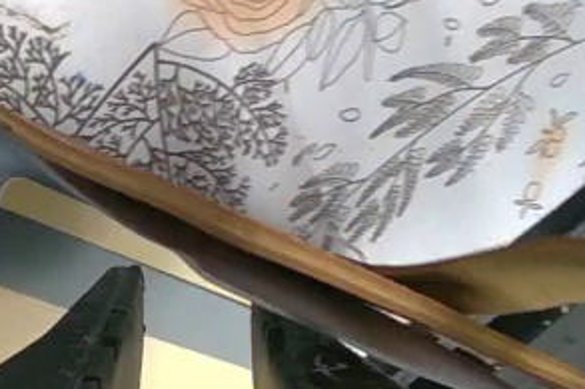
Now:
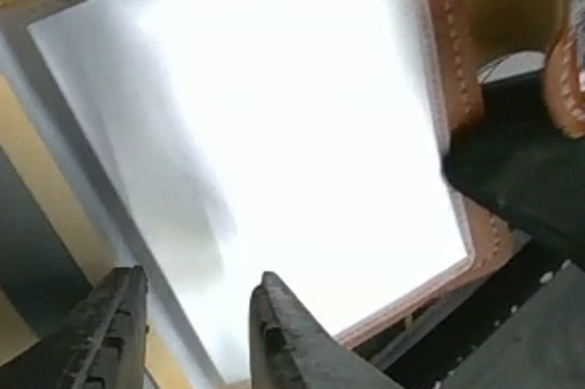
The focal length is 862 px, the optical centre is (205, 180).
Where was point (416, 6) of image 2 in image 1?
moved
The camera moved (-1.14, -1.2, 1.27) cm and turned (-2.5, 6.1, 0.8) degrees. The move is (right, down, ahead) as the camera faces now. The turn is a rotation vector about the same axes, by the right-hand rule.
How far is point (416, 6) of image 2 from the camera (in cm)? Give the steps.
Match in image 1: it moved, so can't triangulate
Depth ≈ 14.5 cm
